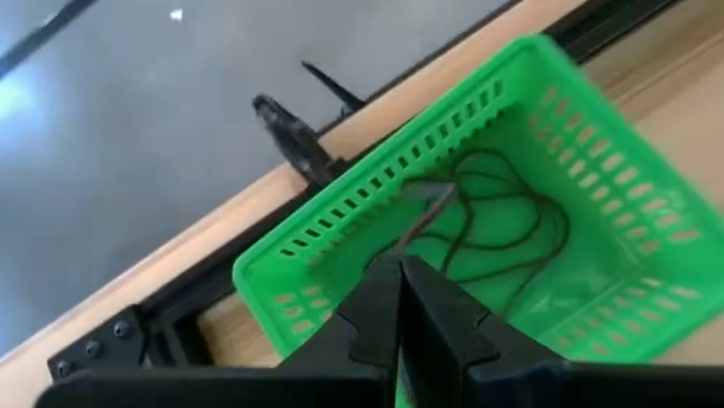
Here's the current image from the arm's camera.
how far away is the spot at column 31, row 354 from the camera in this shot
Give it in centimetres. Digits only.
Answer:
26.8
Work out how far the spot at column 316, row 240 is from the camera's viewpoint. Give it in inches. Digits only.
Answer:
8.0
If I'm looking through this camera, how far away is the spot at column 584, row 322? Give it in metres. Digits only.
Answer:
0.190
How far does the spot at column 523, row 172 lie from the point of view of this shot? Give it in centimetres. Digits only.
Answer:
21.1
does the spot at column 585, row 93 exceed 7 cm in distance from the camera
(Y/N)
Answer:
Y
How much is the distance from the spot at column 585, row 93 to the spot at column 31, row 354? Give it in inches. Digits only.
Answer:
12.8
